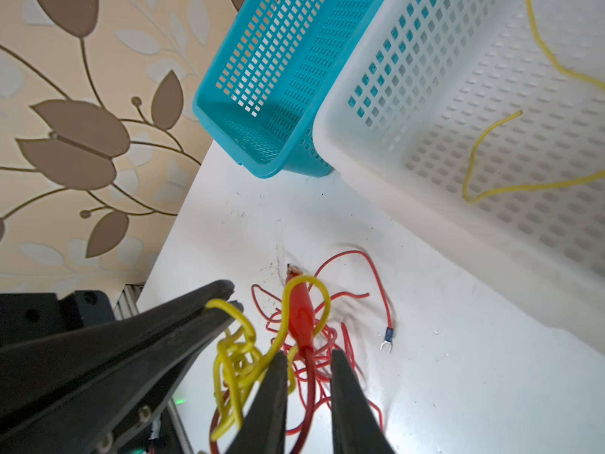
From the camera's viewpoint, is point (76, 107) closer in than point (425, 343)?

no

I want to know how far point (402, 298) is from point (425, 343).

approx. 3.9cm

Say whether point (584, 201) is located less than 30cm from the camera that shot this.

yes

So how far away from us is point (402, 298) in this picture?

approx. 24.4cm

